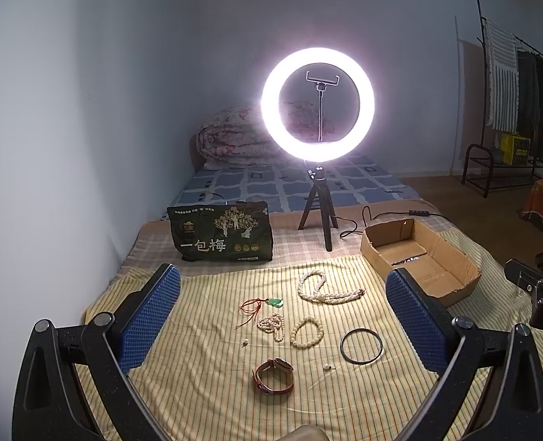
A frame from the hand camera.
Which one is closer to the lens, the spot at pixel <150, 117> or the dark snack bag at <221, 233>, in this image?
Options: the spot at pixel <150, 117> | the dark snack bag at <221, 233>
the dark snack bag at <221, 233>

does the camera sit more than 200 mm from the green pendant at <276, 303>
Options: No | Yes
Yes

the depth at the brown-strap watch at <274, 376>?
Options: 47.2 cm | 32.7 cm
32.7 cm

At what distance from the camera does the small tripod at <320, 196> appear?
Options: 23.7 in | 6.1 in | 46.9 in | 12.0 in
23.7 in

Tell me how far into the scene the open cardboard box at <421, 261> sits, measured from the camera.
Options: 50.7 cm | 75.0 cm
50.7 cm

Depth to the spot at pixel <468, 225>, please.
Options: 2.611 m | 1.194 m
1.194 m

